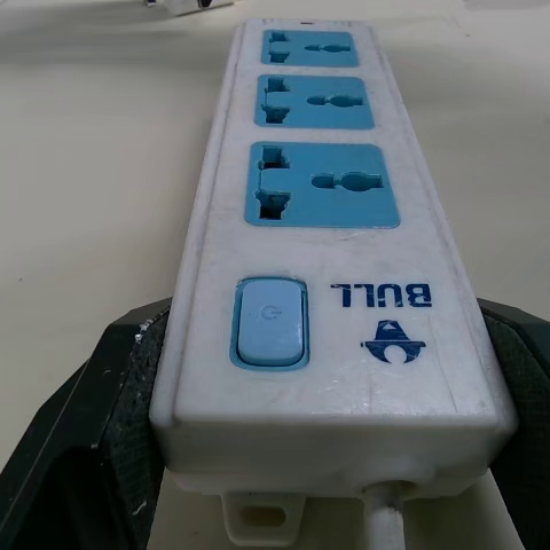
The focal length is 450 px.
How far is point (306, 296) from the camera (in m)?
0.080
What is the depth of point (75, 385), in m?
0.066
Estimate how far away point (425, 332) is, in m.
0.075
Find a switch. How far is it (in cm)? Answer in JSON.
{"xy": [270, 306], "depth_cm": 7.8}
